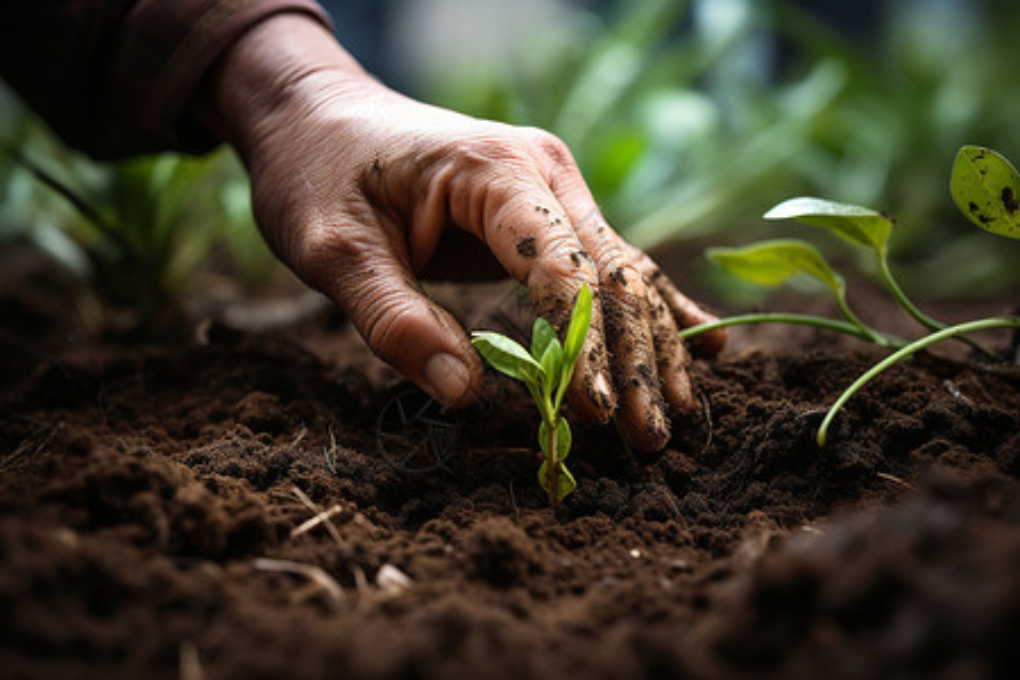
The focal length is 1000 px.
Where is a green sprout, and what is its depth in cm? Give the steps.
Pixel: (545, 384)
Endpoints: (538, 318), (556, 504)
Size in pixels = sqrt((556 - 538)^2 + (504 - 318)^2) = 187 px
True size ≈ 5.8 cm
Depth = focal length * true size / size in pixels = 1000 * 5.8 / 187 = 31.0 cm
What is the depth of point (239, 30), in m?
0.421
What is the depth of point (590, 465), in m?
0.356
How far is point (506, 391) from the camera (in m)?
0.399
